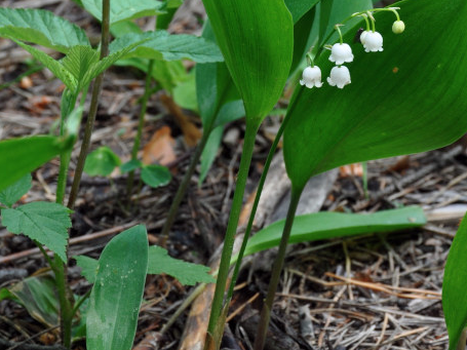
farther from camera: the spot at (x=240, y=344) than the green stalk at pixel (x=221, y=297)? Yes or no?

Yes.

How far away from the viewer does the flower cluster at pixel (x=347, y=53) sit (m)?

0.431 m.

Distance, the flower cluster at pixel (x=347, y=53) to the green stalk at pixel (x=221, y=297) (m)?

0.104 m.

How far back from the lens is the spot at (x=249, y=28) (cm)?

42.5 cm.

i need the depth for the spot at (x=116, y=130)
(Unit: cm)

65.9 cm.

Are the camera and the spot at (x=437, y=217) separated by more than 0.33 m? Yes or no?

Yes.

